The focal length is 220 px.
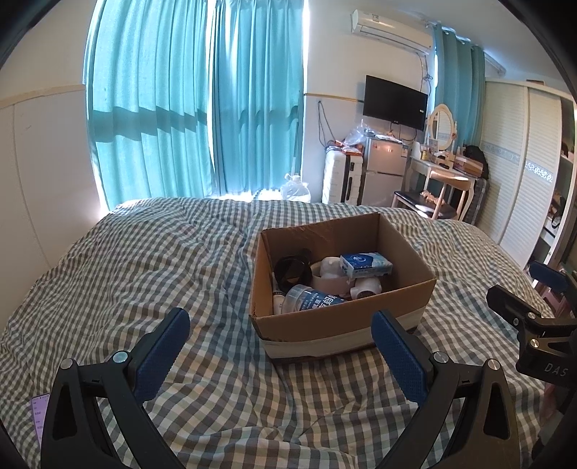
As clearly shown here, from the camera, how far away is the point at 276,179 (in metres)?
2.32

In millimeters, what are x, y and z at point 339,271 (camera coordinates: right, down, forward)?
(95, 37, 347)

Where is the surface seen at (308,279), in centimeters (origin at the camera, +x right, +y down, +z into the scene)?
(4.5, 5.1, 35.0)

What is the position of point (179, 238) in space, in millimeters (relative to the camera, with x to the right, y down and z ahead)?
(-207, -19, 423)

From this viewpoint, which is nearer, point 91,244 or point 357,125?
point 91,244

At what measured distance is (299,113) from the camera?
1.92 meters

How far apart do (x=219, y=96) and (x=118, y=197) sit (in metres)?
1.57

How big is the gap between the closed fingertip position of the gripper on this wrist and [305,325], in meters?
0.10

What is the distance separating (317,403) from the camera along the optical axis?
0.22 metres

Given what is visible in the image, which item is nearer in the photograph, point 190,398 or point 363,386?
point 190,398

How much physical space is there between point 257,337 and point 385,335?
0.23m

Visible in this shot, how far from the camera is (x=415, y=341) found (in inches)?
2.84

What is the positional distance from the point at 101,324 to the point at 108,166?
0.86m

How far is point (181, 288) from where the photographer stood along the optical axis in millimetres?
320

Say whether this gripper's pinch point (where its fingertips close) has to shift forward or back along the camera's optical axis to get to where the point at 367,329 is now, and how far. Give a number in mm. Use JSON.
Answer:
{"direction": "forward", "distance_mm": 102}

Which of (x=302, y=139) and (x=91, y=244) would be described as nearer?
(x=91, y=244)

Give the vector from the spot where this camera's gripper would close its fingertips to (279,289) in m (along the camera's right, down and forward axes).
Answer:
(-0.001, 0.036, 0.243)

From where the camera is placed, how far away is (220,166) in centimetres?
216.1

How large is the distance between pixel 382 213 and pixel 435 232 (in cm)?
17.9

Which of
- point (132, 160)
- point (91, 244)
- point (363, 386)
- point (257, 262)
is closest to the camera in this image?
point (363, 386)

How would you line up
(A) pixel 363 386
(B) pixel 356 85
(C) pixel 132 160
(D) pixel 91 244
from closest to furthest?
1. (A) pixel 363 386
2. (D) pixel 91 244
3. (C) pixel 132 160
4. (B) pixel 356 85

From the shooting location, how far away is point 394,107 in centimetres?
165.8

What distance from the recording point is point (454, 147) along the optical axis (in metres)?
1.75

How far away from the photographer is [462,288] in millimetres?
326

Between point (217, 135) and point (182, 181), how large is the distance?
809mm

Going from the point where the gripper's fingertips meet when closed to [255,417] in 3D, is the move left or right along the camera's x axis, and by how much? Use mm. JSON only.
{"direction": "left", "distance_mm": 26}

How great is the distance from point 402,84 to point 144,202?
2.44 metres
